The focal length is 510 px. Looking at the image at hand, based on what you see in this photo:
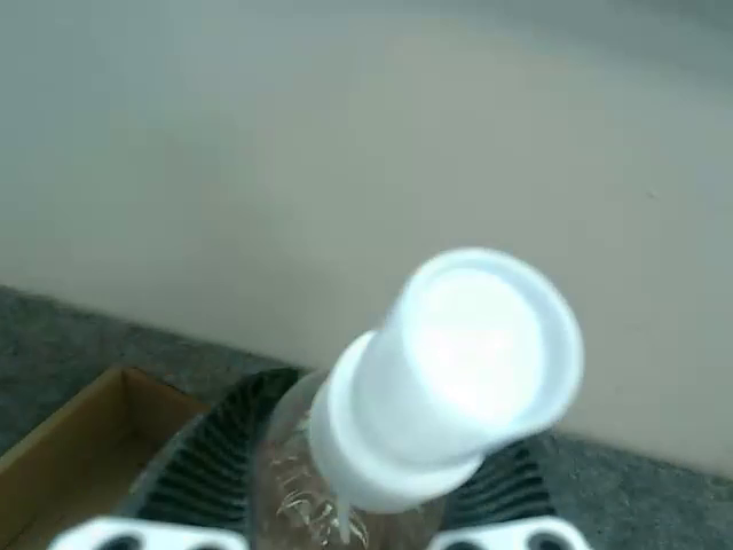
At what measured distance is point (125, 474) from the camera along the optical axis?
0.24 metres

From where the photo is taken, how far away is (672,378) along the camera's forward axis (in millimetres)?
286

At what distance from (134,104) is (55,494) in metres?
0.18

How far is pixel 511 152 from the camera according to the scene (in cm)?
22.1

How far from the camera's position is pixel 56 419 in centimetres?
21.6

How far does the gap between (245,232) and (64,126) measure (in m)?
0.10

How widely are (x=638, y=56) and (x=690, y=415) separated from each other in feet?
0.70

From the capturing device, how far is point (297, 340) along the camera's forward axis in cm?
31.0

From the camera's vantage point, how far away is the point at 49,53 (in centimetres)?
22.6

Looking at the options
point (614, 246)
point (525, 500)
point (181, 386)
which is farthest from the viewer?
point (181, 386)

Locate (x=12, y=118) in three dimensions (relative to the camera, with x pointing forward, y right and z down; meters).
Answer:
(0.249, -0.177, -0.076)

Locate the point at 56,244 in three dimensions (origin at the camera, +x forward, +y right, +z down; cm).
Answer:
(29.4, -18.3, -1.8)

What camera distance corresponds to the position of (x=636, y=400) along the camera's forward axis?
300 millimetres

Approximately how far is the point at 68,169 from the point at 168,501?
0.24 metres

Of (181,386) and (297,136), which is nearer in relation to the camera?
(297,136)

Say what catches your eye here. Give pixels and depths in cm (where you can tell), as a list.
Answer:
- clear bottle [292,486]
- pale wall [343,136]: 22.7 cm
- cardboard box [70,458]: 22.9 cm

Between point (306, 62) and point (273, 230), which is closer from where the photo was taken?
point (306, 62)

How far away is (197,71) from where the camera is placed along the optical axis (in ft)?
0.72
